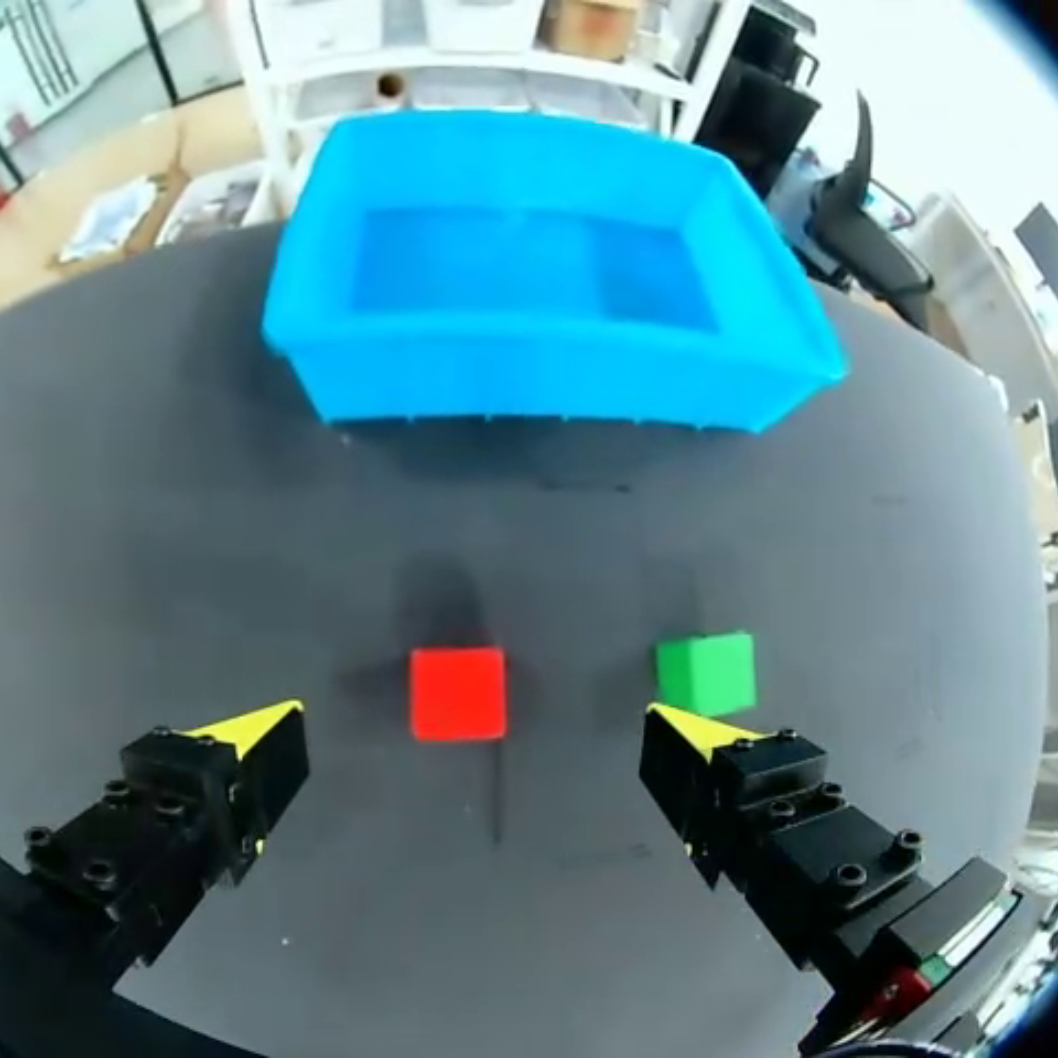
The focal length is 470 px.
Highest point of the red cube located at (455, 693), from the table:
30 millimetres
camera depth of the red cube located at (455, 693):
146 millimetres
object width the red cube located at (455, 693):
30 millimetres
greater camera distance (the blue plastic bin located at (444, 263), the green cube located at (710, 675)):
The blue plastic bin
